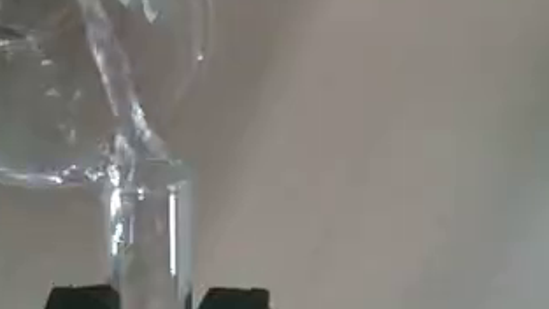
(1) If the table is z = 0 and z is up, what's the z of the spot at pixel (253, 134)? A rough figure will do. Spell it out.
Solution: zero millimetres
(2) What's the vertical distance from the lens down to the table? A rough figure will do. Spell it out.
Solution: two hundred fifty millimetres
